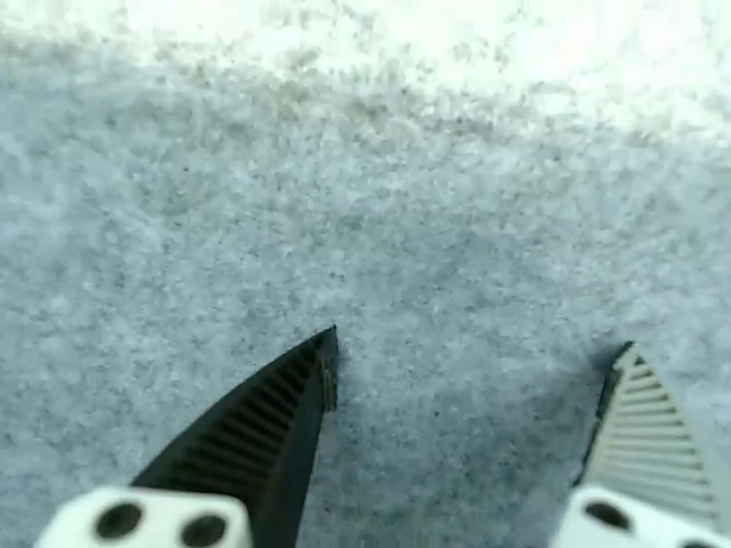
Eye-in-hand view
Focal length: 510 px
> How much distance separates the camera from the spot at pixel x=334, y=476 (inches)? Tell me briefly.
Its depth is about 5.3 in.
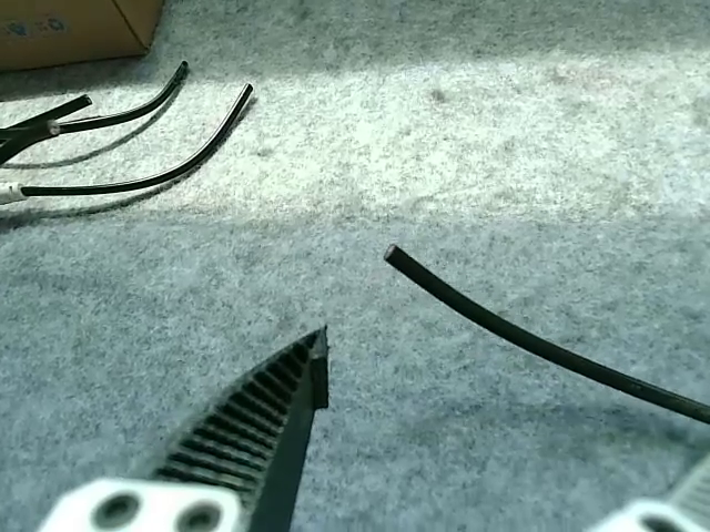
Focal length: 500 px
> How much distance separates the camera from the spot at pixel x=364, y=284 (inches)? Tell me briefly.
Its depth is about 7.5 in.
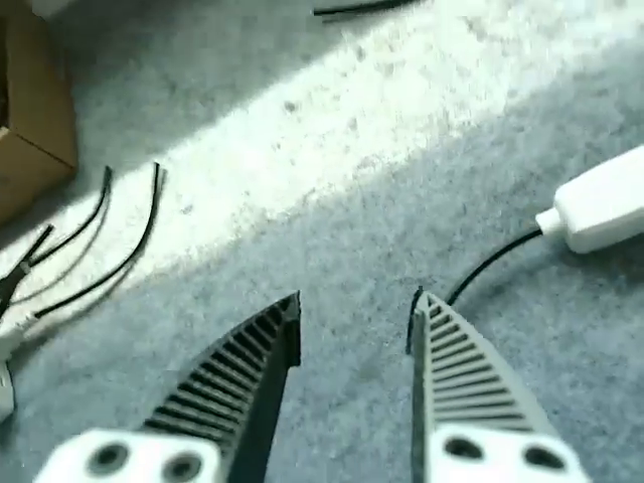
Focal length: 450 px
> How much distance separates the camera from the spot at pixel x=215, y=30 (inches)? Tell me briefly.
Its depth is about 12.0 in.
